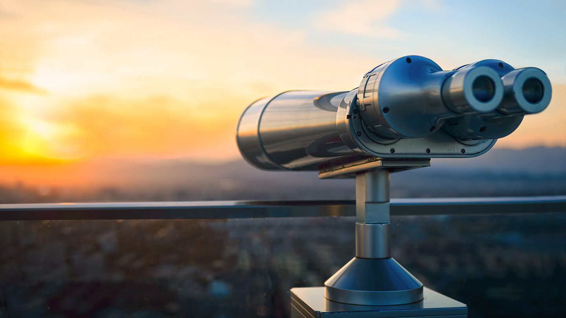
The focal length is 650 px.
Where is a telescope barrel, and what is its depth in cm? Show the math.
Position in the image: (394, 114)
Edges: (238, 139), (550, 92)
Apparent size = sqrt((550 - 238)^2 + (139 - 92)^2) = 316 px
Actual size: about 42.3 cm
Depth = focal length * actual size / apparent size = 650 * 42.3 / 316 = 87.0 cm
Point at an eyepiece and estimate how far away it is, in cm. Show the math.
Position in the image: (473, 90)
Edges: (442, 95), (502, 86)
Apparent size = sqrt((502 - 442)^2 + (95 - 86)^2) = 61 px
Actual size: about 7.3 cm
Depth = focal length * actual size / apparent size = 650 * 7.3 / 61 = 77.8 cm
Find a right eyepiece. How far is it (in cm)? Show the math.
Position in the image: (525, 92)
Edges: (497, 110), (548, 77)
Apparent size = sqrt((548 - 497)^2 + (110 - 77)^2) = 61 px
Actual size: about 7.2 cm
Depth = focal length * actual size / apparent size = 650 * 7.2 / 61 = 76.7 cm
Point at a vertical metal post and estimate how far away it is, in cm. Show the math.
Position in the image: (372, 215)
Edges: (372, 170), (372, 258)
Apparent size = 258 - 170 = 88 px
Actual size: about 14.1 cm
Depth = focal length * actual size / apparent size = 650 * 14.1 / 88 = 104.1 cm
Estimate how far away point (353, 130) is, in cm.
87.9
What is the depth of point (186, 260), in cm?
142.1
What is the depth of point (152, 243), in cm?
141.4
